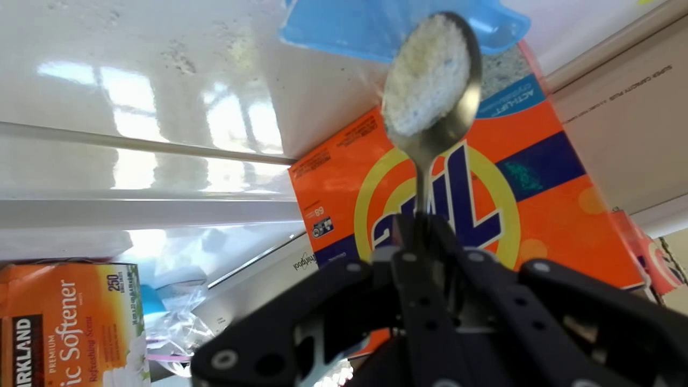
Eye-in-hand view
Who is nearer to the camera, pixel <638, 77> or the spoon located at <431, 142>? Measured from the camera, the closer of pixel <638, 77> and the spoon located at <431, 142> is the spoon located at <431, 142>.
